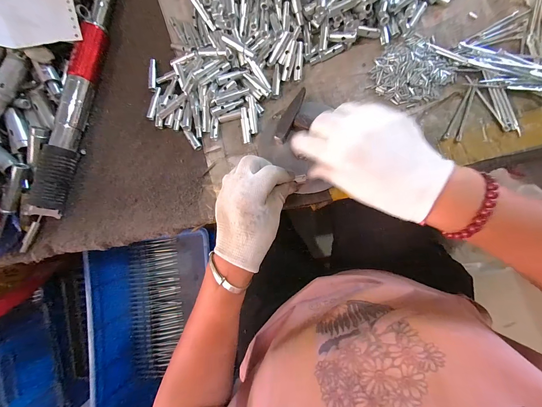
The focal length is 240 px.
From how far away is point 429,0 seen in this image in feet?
1.056

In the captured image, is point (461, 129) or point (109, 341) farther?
point (109, 341)

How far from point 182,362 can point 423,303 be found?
0.294m

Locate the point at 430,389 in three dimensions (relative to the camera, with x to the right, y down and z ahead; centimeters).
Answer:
(12.7, 14.9, 19.0)

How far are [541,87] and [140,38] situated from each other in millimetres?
569

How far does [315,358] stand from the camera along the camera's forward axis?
0.244 metres

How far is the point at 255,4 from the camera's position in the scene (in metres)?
0.328

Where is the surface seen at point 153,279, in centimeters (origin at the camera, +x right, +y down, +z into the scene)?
(-32.5, 21.0, 65.8)

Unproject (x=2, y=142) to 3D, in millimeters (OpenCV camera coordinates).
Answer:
(-408, -92, 362)

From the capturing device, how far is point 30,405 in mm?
603

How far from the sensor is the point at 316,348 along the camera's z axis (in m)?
0.253

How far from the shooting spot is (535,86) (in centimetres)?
29.9

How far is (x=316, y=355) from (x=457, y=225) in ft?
0.606

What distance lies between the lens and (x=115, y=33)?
0.379m

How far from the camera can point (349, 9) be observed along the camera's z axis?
30.7 centimetres

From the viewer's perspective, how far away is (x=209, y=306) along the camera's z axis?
27.7 centimetres

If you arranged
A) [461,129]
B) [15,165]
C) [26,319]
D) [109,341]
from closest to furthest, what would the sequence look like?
[461,129] → [15,165] → [109,341] → [26,319]

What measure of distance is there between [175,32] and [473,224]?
18.41 inches

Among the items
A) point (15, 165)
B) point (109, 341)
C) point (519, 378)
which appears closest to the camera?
point (519, 378)

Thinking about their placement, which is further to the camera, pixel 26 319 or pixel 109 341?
pixel 26 319

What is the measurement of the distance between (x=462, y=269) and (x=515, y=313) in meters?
0.088

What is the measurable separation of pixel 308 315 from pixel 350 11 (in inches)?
15.86

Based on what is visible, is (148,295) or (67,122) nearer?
(67,122)
